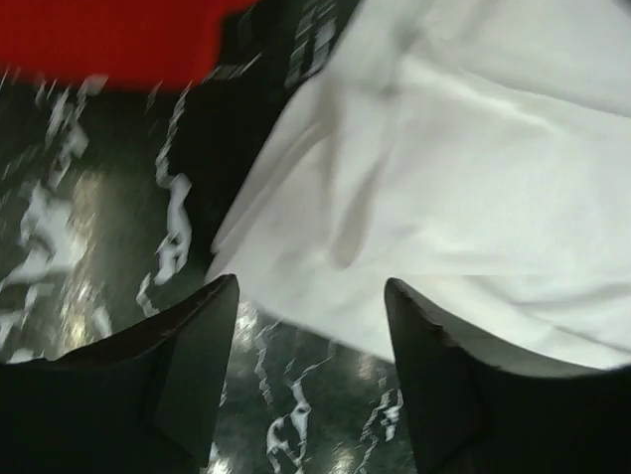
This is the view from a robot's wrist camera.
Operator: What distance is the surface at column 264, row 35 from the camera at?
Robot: Roughly 19 centimeters.
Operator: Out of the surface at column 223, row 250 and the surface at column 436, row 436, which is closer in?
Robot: The surface at column 436, row 436.
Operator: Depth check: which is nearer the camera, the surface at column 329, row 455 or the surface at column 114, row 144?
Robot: The surface at column 114, row 144.
